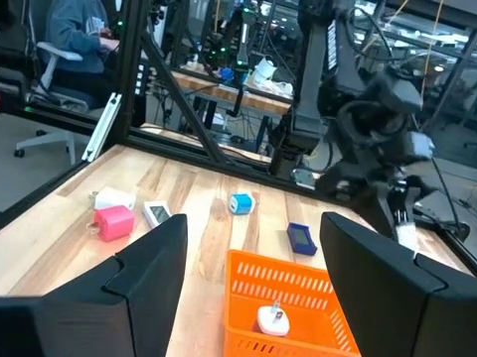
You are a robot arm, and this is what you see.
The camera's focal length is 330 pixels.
In the camera's view, which direction should the gripper travel to get farther from the white plug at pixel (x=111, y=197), left or right? Answer: Right.
If someone looks at a mirrored copy of this photo, which side, left or right, should they search for the white plug? Answer: Right.
